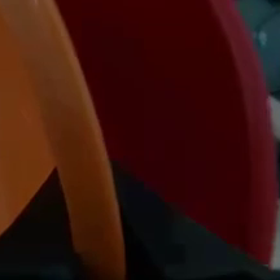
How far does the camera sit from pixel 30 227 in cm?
6.8

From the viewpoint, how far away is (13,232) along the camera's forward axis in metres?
0.066

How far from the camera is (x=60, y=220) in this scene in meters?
0.071

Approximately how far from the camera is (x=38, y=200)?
7.9 centimetres

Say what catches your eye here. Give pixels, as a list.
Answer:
- red bowl (183, 91)

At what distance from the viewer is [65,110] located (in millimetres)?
67

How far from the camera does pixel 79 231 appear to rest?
69 millimetres

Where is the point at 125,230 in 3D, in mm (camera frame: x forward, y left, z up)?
(73, 3, -15)

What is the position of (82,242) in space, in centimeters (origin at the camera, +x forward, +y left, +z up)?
(7.0, 1.0, -1.7)

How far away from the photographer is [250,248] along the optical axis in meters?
0.128

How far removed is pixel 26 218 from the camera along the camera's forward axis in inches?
2.80
